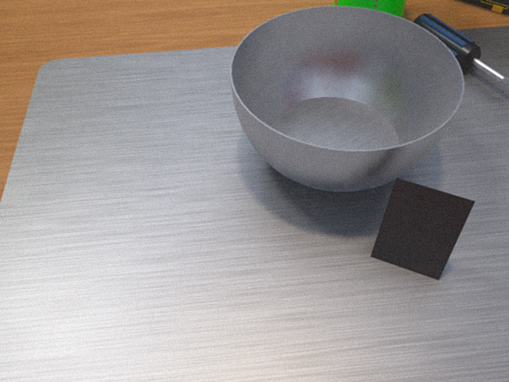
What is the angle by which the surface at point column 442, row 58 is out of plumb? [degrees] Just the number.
2
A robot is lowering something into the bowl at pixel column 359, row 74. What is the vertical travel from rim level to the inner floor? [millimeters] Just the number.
63
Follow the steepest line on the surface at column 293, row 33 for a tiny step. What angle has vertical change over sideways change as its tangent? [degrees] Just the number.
84
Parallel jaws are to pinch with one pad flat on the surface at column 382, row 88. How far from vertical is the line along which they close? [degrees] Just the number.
57
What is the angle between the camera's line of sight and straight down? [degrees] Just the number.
39
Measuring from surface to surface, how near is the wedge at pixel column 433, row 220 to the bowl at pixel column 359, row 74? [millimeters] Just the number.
10
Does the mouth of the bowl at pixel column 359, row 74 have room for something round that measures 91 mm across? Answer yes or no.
Yes
